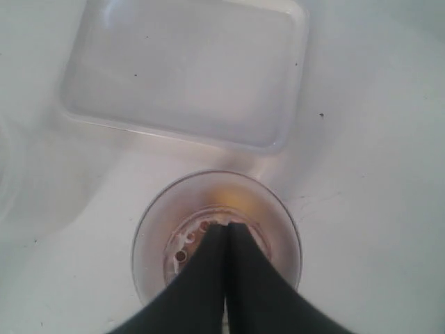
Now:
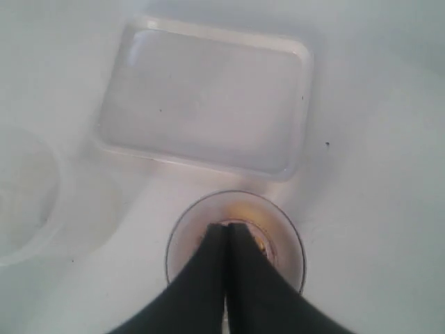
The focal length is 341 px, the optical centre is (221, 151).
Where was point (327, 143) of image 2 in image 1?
[321, 114]
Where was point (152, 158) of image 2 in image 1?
[126, 129]
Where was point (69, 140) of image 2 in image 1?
[29, 107]
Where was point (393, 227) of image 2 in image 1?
[388, 205]
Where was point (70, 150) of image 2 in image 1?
[31, 119]
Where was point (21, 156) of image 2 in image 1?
out of view
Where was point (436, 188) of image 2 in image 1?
[435, 163]
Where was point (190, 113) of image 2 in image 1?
[169, 79]
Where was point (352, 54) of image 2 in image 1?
[351, 15]
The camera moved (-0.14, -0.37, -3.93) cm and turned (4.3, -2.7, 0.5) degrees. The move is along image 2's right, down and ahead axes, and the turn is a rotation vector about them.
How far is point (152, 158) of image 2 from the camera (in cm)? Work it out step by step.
Match in image 1: (126, 129)
Lens distortion: small
Without the rotation = (126, 129) rotated by (-4.3, 2.7, -0.5) degrees = (143, 155)
Parallax in x = 143 - 152 = -9 px, too small to triangulate
Depth ≈ 39.7 cm
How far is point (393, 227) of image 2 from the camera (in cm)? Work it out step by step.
Match in image 1: (388, 205)
Lens distortion: small
Without the rotation = (388, 205) rotated by (-4.3, 2.7, -0.5) degrees = (412, 232)
Parallax in x = 412 - 393 = 19 px
Pixels from centre = 412 - 221 = 191 px
Depth = (focal length × move right - pixels from centre × move ahead) / parallax = (341 × (-0.14) - 191 × (-3.93)) / 19 = (-47.74 - (-750.63)) / 19 = 702.89 / 19 = 37.0 cm
